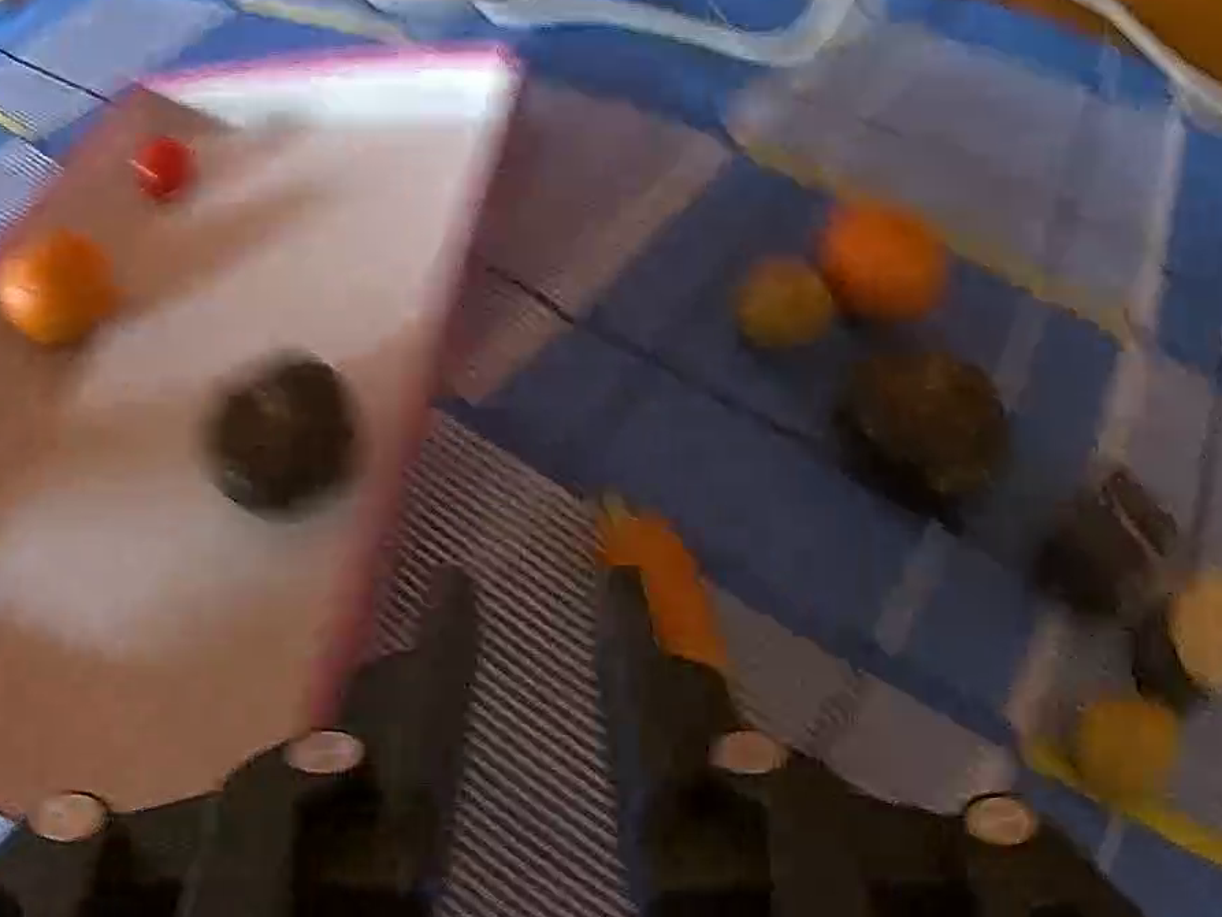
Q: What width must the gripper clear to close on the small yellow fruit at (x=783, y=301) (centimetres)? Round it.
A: 3 cm
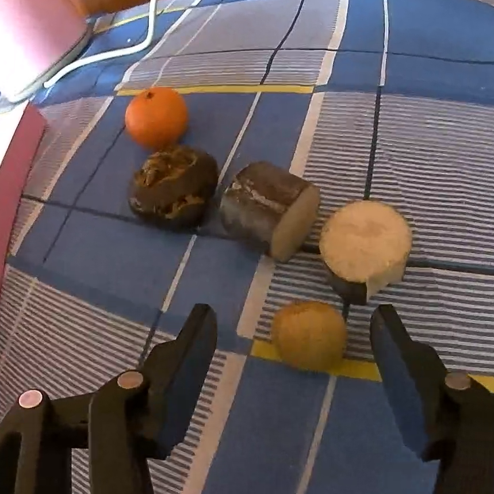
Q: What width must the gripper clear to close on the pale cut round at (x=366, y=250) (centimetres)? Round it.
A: 3 cm
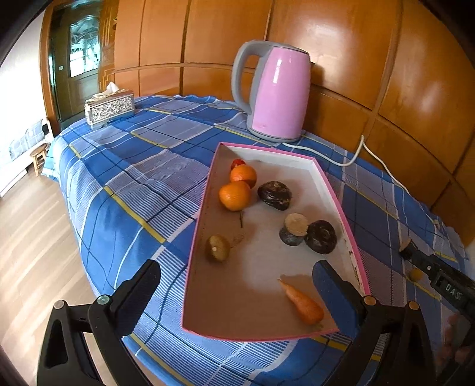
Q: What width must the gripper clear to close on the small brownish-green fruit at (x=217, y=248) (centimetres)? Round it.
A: 3 cm
